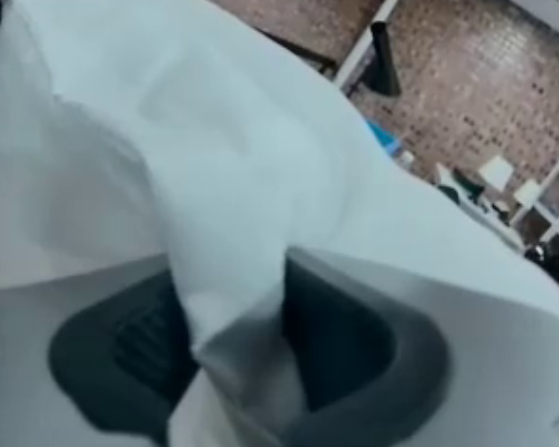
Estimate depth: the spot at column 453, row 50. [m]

2.06 meters

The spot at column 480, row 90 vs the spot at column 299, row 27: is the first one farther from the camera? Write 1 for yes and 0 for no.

0

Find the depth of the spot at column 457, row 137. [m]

2.35 meters

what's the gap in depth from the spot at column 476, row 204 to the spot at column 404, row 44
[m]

0.31 meters

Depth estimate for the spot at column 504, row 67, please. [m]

1.93 meters

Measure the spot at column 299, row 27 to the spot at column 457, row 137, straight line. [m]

1.98 meters

